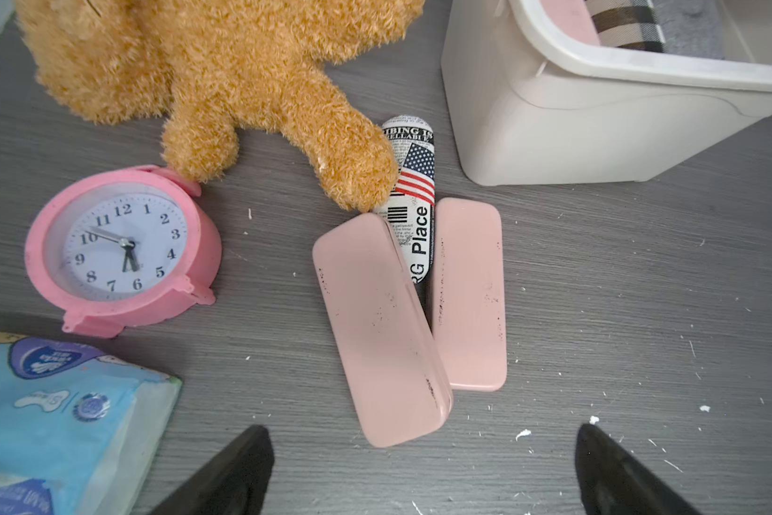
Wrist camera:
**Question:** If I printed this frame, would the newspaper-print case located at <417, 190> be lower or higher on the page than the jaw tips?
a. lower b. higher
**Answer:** b. higher

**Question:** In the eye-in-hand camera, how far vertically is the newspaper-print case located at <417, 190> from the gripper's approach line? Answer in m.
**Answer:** up: 0.016 m

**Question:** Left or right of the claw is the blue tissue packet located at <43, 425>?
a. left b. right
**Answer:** a. left

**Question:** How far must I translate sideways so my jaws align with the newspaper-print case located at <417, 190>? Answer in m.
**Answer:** right: 0.002 m

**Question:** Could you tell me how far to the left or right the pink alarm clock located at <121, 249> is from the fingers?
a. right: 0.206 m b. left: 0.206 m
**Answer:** b. left: 0.206 m

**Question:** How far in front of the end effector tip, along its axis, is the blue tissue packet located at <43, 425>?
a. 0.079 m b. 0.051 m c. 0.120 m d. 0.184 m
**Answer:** b. 0.051 m

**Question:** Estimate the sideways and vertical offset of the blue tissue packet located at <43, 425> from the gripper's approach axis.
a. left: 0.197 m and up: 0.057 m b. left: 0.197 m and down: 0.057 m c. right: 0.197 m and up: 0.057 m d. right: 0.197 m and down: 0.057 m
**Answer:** b. left: 0.197 m and down: 0.057 m

